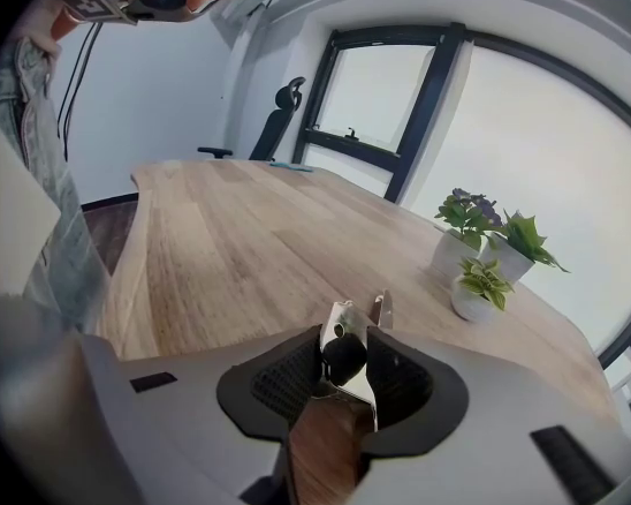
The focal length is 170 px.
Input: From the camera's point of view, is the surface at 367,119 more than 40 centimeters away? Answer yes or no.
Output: Yes
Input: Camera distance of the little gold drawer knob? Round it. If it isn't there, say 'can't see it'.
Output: can't see it
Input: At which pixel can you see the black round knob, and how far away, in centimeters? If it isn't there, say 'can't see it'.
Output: 349,369, 9 centimeters
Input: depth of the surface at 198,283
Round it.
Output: 14 centimeters
